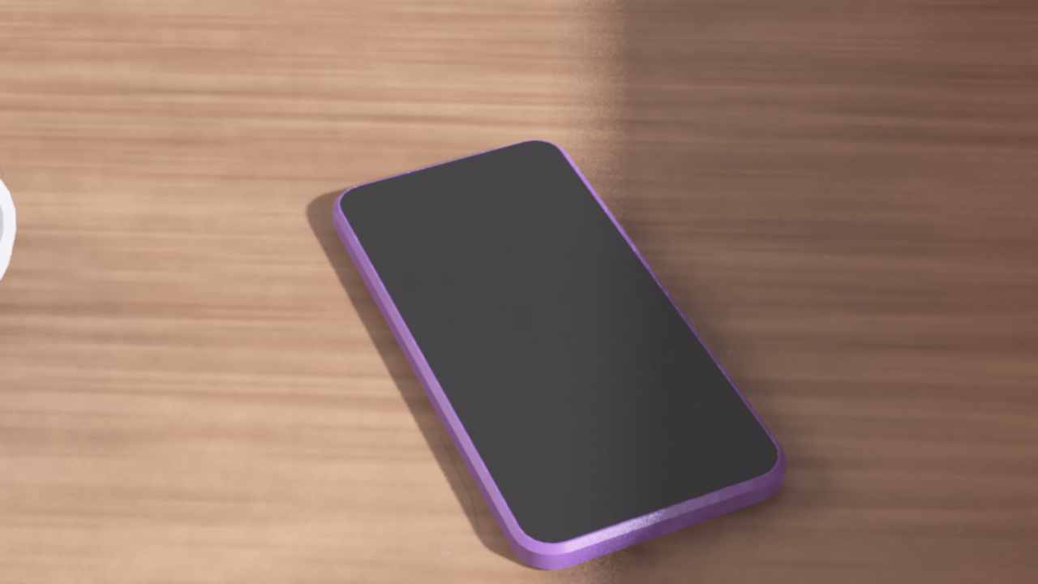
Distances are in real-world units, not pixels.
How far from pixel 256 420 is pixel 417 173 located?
93mm

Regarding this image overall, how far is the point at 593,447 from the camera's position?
0.43 metres

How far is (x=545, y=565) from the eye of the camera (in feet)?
1.36

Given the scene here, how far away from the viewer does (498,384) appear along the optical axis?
0.45m

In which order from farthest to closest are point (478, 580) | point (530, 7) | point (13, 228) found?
point (530, 7) → point (13, 228) → point (478, 580)

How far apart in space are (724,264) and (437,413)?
3.66 inches

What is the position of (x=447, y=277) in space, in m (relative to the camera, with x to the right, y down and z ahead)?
(-0.018, -0.004, 0.479)

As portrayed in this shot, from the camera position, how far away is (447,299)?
1.552 ft

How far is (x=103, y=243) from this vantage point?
0.50m

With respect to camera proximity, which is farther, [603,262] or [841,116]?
[841,116]

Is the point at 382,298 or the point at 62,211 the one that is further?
the point at 62,211

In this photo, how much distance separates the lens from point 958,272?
0.49 metres

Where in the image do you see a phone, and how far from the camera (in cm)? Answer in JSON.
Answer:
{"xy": [555, 354], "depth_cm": 45.8}

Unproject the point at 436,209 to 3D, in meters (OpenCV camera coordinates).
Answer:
(-0.022, -0.022, 0.500)

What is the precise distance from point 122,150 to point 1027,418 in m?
0.26

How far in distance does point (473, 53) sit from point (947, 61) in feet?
0.47

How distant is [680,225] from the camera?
0.51 meters

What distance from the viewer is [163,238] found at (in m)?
0.51
